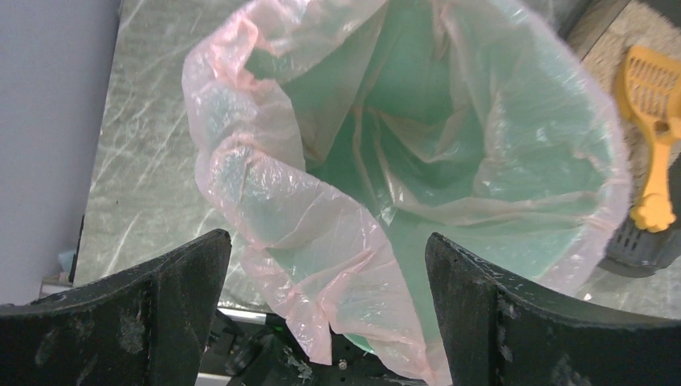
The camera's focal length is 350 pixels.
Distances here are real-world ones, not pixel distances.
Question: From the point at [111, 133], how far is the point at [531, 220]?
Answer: approx 48.5 cm

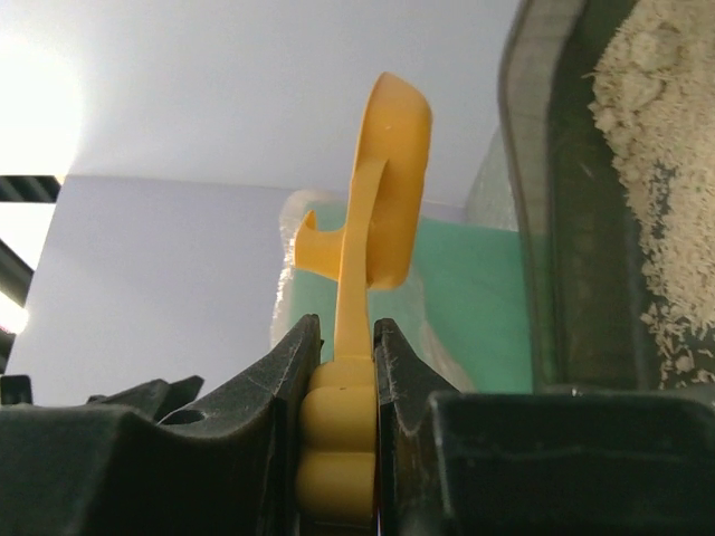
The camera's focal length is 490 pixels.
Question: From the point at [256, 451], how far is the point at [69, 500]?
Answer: approx 4.1 cm

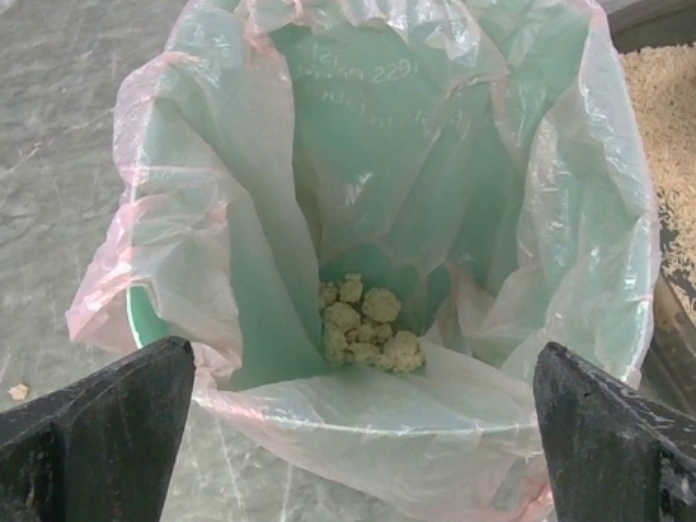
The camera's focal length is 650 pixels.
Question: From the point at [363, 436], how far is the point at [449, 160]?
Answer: approx 20.3 cm

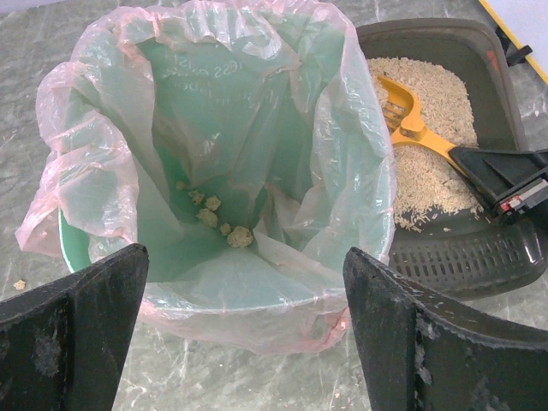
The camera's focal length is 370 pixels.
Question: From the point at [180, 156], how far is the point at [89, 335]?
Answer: approx 32.0 cm

